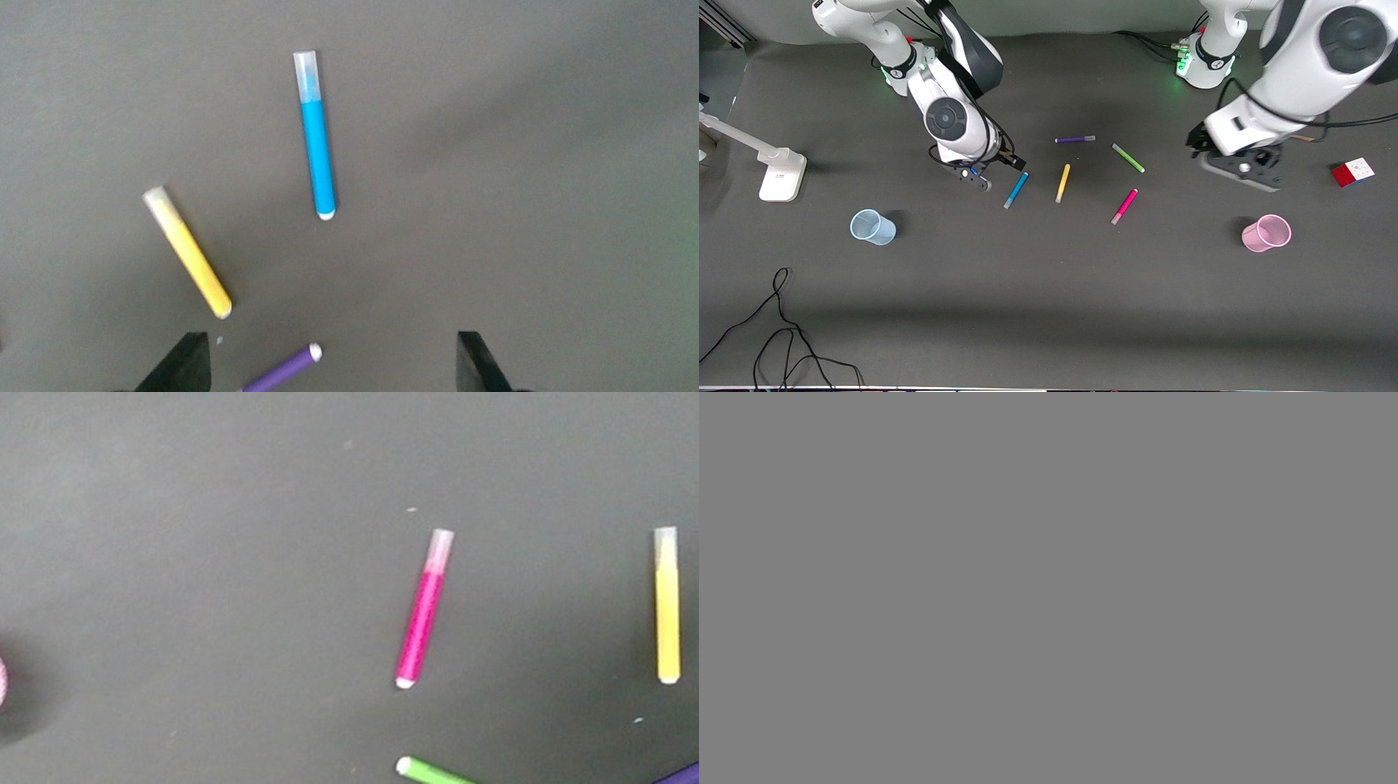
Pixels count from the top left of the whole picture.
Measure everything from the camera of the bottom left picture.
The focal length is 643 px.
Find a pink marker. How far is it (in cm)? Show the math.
Pixel: (424, 610)
Opposite edges: (403, 689), (445, 528)
Span in pixels = √((445 - 403)² + (689 - 528)²) = 166 px
True span ≈ 13.5 cm
Depth = focal length · true span / span in pixels = 643 · 13.5 / 166 = 52.3 cm
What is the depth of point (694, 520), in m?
0.524
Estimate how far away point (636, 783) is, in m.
0.573
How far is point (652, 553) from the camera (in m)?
0.529
